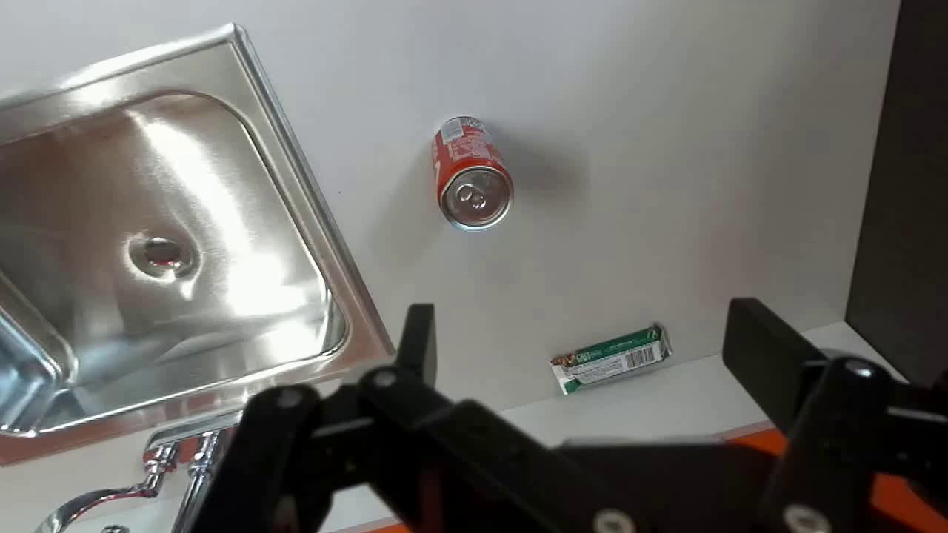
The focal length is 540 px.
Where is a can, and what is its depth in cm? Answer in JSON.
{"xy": [472, 176], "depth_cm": 38.3}
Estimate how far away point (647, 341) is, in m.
0.621
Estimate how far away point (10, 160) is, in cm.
53.9
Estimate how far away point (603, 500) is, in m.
0.074
